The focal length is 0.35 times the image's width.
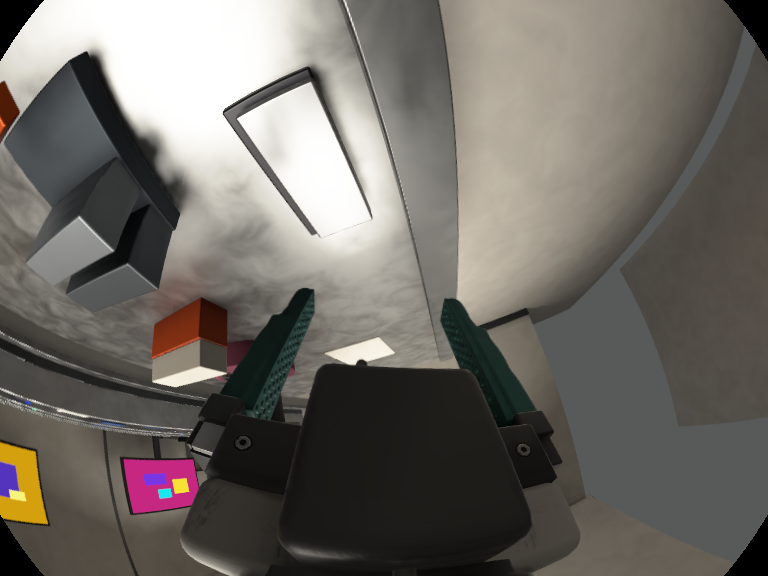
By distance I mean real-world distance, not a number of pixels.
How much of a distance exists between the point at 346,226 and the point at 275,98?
0.408 ft

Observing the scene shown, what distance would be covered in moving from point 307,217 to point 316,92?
0.334 ft

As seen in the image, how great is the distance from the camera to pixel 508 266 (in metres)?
2.473

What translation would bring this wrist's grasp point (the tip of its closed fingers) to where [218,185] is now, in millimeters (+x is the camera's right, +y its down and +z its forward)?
(-124, -90, 0)

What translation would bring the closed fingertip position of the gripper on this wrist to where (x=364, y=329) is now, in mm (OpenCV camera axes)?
(-34, 68, 340)

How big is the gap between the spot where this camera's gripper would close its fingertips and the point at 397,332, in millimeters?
416

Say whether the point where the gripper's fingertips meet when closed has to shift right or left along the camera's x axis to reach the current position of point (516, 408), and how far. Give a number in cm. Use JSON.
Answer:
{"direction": "right", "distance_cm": 4.9}

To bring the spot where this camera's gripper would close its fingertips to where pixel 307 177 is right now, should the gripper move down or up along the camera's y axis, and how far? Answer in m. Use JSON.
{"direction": "up", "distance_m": 0.087}

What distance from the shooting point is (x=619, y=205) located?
1.911 metres

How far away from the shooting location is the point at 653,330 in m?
3.260

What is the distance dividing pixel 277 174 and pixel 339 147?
0.148 ft

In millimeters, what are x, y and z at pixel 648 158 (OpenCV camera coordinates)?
(2315, -1133, 1325)

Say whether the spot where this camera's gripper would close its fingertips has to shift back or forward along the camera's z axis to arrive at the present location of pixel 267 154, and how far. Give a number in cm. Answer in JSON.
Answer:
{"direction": "back", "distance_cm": 2.5}

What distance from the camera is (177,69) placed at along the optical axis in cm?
8.4

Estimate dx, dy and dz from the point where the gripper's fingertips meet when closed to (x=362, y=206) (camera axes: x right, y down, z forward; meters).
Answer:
(-0.014, -0.076, 0.039)

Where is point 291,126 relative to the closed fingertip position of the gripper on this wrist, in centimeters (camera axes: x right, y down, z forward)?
(-5.1, -10.6, -3.6)

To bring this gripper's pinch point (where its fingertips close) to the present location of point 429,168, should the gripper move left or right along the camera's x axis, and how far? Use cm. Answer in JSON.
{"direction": "right", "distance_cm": 3.8}

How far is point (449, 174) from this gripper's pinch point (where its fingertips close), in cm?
12.1

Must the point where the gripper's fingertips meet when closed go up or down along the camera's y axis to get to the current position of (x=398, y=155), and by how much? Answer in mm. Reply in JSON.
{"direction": "up", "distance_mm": 104}

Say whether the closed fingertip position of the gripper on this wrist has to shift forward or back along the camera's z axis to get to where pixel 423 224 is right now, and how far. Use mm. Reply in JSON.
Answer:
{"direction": "forward", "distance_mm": 81}
